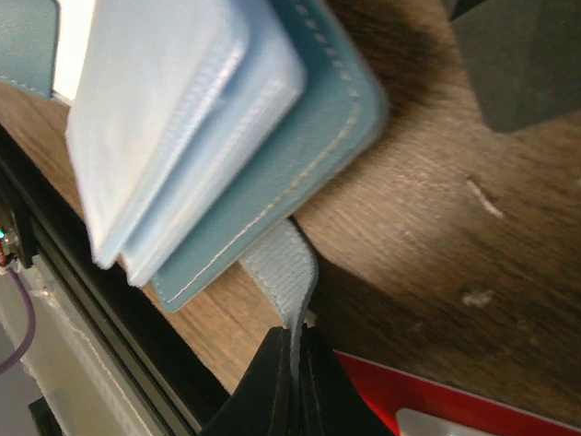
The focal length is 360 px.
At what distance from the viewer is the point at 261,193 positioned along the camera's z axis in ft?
0.247

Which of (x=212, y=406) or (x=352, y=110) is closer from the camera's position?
(x=352, y=110)

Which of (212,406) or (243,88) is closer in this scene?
(243,88)

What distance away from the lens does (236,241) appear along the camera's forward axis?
8.5cm

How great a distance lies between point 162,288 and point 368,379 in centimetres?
6.9

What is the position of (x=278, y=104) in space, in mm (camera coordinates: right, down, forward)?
(-2, -21, 65)

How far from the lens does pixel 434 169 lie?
0.063m

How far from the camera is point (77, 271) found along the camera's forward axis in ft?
0.751

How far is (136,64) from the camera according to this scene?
0.292 ft

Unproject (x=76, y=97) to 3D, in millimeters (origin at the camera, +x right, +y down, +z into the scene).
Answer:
(-73, -41, 121)

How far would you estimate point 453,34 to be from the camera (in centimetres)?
5.4

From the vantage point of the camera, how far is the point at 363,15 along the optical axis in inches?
2.45

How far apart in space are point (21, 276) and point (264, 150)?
39.6 centimetres

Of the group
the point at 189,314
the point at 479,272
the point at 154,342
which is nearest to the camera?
the point at 479,272

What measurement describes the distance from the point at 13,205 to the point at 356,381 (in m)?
0.286

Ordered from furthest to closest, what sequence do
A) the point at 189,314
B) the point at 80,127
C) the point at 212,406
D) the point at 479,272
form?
1. the point at 212,406
2. the point at 189,314
3. the point at 80,127
4. the point at 479,272

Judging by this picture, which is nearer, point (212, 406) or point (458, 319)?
point (458, 319)

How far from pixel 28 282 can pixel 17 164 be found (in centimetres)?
13.6

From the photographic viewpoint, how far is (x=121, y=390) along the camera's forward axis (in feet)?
0.773

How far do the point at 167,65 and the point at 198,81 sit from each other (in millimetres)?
13

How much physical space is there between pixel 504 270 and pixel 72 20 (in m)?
0.133

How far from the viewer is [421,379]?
0.078m

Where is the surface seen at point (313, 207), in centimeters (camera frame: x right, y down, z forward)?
(0.5, -0.2, 8.4)
